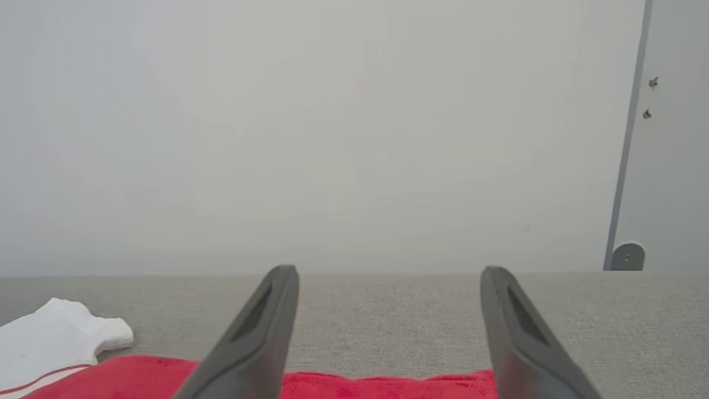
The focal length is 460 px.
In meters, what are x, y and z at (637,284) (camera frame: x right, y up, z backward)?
(0.232, -0.070, -0.367)

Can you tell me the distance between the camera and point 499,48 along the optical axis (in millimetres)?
492

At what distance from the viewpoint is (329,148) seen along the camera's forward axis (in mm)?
568

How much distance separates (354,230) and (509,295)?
519 millimetres

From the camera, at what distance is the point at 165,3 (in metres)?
0.516

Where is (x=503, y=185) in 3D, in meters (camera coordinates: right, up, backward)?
(0.182, 0.017, -0.558)

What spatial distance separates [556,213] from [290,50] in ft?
1.215

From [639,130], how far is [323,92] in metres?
0.368

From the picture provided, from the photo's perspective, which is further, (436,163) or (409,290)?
(436,163)

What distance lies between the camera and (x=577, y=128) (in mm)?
515

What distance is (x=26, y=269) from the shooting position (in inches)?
27.25

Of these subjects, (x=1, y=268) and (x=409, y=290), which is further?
(x=1, y=268)

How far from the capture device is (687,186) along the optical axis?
1.763ft

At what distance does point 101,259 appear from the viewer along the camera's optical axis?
2.204 ft

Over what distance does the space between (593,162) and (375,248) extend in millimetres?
288

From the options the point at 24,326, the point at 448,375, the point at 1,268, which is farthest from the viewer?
the point at 1,268

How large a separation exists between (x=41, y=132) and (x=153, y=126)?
0.145 metres

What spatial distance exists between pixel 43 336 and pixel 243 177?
0.924 feet

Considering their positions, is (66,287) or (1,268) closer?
(66,287)

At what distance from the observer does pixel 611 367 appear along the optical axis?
282mm

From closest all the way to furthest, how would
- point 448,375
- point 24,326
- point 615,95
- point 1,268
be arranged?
point 448,375 < point 24,326 < point 615,95 < point 1,268

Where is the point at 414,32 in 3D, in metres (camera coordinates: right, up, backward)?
(0.065, 0.179, -0.497)

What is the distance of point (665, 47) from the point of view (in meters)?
0.474
